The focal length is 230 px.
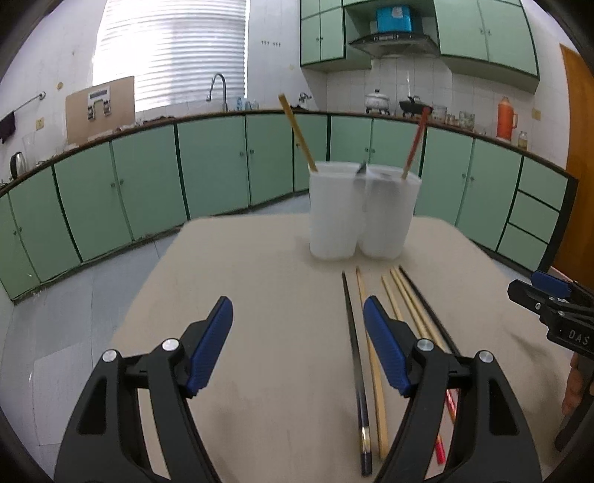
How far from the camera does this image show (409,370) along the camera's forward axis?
61 millimetres

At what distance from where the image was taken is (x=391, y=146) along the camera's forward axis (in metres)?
1.556

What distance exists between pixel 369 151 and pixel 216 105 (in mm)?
1419

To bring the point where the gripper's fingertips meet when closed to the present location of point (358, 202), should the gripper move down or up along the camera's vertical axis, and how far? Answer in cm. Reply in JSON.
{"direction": "up", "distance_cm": 8.6}

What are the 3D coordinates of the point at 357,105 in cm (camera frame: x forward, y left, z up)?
(216.4, -66.6, 155.1)

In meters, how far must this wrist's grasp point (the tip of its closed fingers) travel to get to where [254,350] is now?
0.099

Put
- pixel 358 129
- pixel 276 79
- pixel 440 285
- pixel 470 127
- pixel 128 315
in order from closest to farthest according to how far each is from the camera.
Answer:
pixel 128 315, pixel 440 285, pixel 470 127, pixel 358 129, pixel 276 79

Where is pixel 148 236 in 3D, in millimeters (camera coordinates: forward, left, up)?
(1301, 1012, 48)

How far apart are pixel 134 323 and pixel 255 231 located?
24.9 centimetres

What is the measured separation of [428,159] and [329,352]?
1.631m

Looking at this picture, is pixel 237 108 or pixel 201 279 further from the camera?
pixel 237 108

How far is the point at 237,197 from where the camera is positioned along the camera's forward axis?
1.630m

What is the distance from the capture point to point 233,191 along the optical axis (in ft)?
5.208

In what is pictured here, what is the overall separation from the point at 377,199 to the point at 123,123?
5.444ft

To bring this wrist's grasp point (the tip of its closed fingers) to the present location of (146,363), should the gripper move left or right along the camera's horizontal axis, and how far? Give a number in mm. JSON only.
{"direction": "left", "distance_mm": 53}

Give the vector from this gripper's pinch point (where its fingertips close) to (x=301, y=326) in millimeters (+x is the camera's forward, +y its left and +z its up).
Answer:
(90, -3, -49)

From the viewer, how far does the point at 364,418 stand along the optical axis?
13.3cm

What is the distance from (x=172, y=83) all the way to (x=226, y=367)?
2113 mm

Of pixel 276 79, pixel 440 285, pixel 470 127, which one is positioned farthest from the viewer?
pixel 276 79

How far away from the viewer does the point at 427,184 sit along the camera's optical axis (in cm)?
143.9

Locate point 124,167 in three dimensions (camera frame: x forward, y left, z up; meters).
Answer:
(1.018, 1.045, 0.457)

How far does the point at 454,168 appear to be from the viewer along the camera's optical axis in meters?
1.223

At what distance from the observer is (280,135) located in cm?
165.7

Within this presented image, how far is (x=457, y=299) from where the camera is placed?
23.9 centimetres

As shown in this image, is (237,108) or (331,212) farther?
(237,108)

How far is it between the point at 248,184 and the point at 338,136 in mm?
959

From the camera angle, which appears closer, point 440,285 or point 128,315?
point 128,315
